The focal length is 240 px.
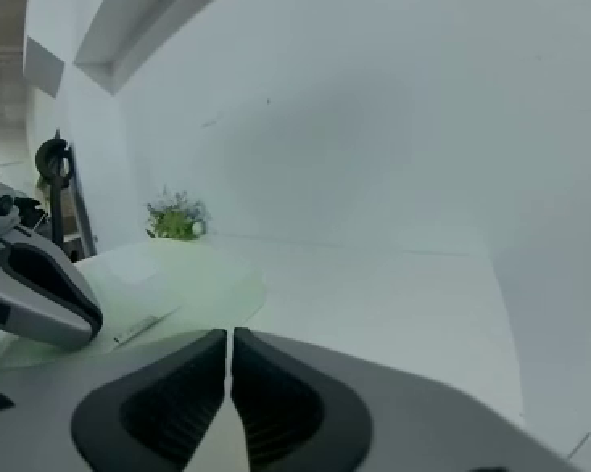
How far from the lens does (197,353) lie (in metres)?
0.085

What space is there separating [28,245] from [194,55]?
0.577 metres

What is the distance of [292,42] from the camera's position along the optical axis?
357mm

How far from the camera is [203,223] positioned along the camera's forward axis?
62.8 cm

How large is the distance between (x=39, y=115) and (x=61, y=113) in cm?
180.5

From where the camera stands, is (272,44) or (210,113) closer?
(272,44)

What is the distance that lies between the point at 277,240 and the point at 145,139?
1.935ft

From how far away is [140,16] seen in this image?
48.4 cm

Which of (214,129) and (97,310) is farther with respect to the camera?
(214,129)

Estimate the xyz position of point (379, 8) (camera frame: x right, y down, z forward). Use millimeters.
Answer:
(145, -327, 277)

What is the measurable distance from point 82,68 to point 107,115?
0.228 meters

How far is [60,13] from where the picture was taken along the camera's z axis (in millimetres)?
433

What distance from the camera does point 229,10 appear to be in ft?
1.248

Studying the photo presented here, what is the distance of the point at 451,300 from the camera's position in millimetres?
268

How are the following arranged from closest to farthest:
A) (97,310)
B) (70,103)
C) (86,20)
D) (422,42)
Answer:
(97,310), (422,42), (86,20), (70,103)

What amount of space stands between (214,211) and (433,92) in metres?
0.521

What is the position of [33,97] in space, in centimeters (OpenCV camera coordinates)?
(-308.5, -166.6, 155.1)

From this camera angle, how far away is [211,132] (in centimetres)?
51.7

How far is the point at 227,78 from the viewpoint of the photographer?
1.458 ft

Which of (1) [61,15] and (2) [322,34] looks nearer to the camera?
(2) [322,34]

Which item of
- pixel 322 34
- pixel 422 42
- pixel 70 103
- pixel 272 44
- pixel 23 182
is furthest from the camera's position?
pixel 23 182

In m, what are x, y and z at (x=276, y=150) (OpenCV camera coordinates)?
(-0.034, -0.165, 0.452)

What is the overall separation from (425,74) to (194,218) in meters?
0.587
